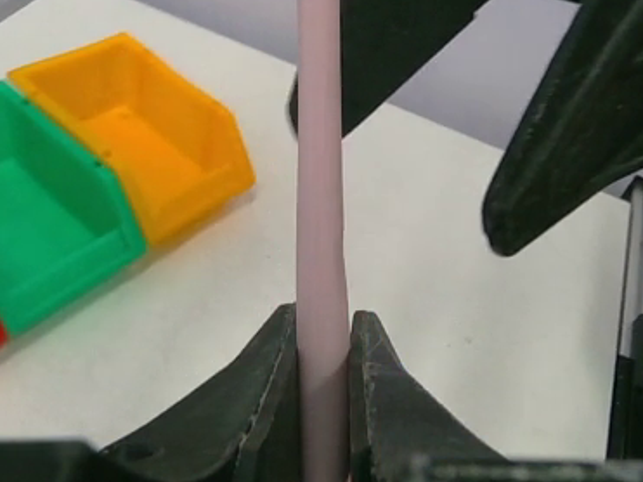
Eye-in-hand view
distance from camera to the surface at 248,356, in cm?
Its depth is about 11.1 cm.
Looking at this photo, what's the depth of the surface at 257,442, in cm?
Around 7.6 cm.
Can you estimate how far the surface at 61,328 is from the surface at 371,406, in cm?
Close to 47.1 cm.
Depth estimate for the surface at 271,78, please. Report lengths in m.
Roughly 0.761 m.
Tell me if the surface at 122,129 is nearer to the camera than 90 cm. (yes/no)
Yes.
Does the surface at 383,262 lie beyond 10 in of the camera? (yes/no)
Yes.
